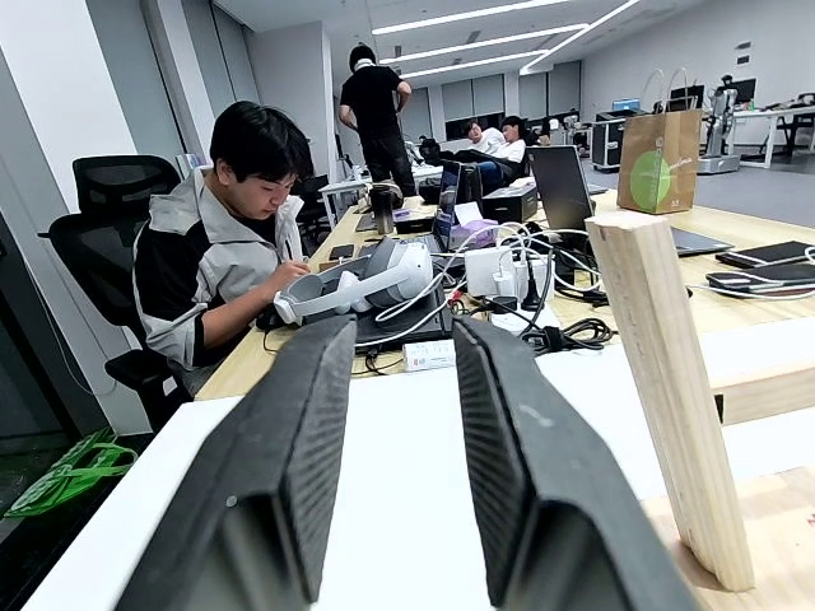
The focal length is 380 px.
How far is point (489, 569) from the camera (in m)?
0.07
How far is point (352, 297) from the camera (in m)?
0.64
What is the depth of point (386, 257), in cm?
65.3
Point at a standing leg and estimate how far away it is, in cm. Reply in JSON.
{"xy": [670, 393], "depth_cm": 18.1}
